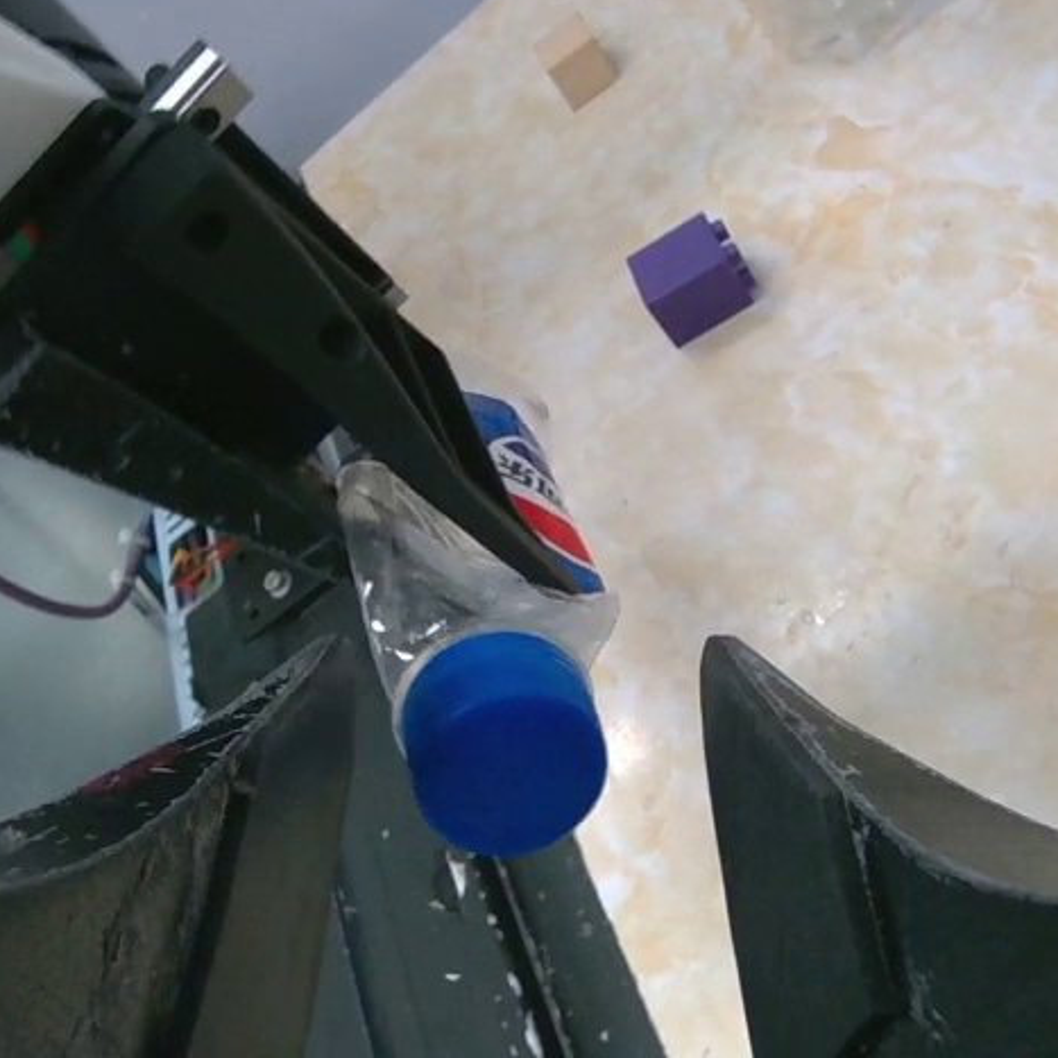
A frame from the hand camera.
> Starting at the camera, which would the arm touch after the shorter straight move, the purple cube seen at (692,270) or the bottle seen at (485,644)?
The bottle
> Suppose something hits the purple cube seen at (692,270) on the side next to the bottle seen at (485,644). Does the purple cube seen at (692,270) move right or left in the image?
Right
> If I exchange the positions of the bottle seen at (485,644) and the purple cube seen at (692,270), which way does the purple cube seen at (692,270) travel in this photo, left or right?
Left
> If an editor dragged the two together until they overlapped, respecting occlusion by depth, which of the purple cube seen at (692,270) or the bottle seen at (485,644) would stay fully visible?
The bottle
